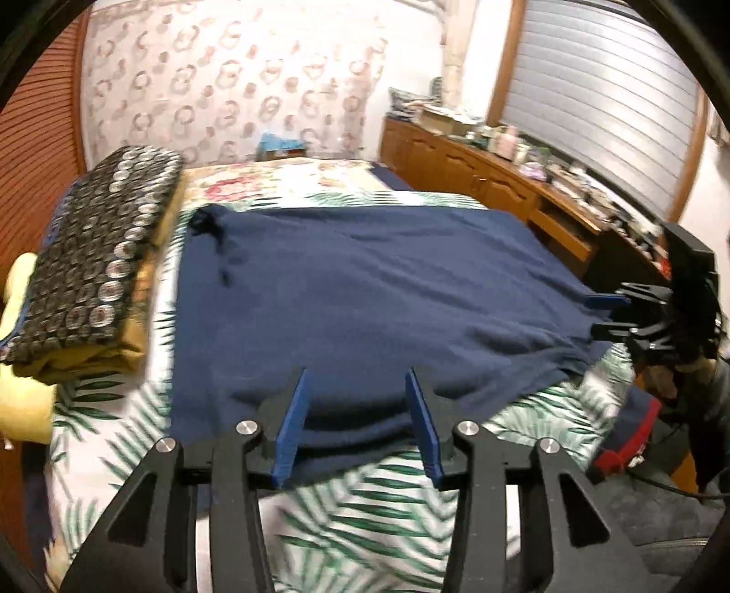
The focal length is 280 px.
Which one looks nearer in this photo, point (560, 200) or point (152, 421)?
point (152, 421)

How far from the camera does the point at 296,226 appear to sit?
1.000 ft

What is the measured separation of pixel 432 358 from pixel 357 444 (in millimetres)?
86

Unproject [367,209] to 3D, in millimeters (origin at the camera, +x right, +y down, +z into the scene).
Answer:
(15, -138, 380)

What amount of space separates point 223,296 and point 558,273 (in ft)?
1.476

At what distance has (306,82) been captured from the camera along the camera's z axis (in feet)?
4.913

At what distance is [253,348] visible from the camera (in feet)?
0.640

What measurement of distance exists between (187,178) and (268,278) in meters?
0.225

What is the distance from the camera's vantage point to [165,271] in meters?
0.237

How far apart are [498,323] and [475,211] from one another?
0.889 feet

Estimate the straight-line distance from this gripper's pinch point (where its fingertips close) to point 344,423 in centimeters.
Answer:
5.3

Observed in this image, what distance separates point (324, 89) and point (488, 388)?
2.176 meters

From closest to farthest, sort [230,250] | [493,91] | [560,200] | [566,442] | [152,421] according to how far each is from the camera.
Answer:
[152,421] < [566,442] < [230,250] < [560,200] < [493,91]

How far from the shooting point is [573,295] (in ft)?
1.059

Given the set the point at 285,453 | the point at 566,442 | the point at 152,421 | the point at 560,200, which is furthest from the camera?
the point at 560,200

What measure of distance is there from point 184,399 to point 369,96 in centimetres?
233.9

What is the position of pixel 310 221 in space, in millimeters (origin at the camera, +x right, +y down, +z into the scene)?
(-58, -106, 334)

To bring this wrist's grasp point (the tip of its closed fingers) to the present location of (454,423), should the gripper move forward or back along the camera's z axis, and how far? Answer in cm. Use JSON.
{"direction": "back", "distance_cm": 5.4}

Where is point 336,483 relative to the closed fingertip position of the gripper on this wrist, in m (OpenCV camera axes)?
(-0.013, 0.072, 0.018)

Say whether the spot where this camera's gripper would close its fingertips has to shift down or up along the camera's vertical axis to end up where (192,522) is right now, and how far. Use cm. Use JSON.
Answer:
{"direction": "down", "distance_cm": 2.8}

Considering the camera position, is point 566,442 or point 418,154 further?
point 418,154

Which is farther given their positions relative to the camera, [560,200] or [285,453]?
[560,200]

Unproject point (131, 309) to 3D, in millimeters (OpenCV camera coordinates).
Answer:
(-161, 1, 154)

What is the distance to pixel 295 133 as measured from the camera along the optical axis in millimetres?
1753

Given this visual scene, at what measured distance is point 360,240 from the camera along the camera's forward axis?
0.324 metres

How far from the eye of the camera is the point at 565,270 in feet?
1.209

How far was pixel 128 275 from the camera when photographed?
0.152 meters
